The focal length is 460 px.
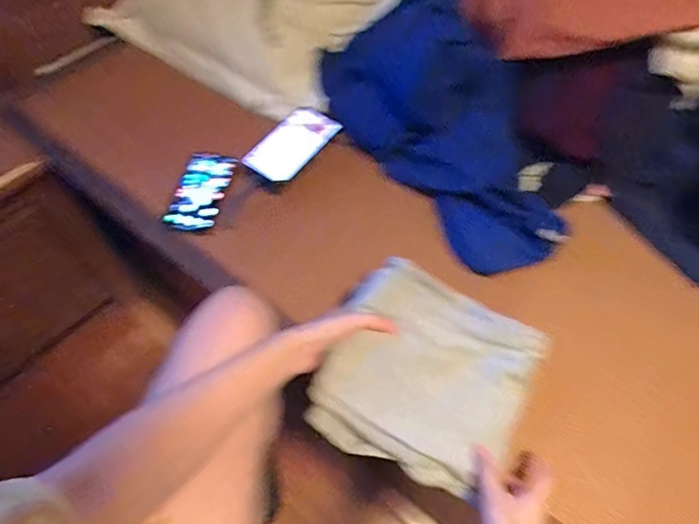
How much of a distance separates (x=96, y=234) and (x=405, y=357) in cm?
66.5

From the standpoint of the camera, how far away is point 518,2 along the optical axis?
0.70 metres

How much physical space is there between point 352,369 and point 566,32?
60.2cm

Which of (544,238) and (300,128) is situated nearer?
(544,238)

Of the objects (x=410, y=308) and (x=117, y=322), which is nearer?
(x=410, y=308)

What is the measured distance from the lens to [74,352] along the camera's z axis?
1027 mm

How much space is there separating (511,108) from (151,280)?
0.83 meters

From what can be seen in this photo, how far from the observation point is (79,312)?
99.2 cm

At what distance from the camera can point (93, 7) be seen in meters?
0.84

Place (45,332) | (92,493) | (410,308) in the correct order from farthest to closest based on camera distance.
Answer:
1. (45,332)
2. (410,308)
3. (92,493)

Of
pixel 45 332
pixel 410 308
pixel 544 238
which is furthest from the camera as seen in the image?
pixel 45 332

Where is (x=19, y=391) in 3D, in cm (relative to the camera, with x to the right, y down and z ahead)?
(-66.1, 26.0, 92.8)

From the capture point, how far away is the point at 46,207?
76.7 cm

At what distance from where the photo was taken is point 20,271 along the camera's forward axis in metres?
0.83

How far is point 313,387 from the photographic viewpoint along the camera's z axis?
0.53 metres

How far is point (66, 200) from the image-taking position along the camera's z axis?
78.2 centimetres

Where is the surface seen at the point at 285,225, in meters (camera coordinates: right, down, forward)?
(-0.101, -0.057, 0.724)

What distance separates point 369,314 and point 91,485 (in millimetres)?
301

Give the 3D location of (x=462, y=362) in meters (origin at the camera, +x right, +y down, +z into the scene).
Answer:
(0.132, 0.118, 0.542)

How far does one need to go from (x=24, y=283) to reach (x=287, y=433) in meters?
0.56

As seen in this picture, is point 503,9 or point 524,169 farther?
point 524,169

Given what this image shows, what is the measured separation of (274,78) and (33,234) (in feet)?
1.65

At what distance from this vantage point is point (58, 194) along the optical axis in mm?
762
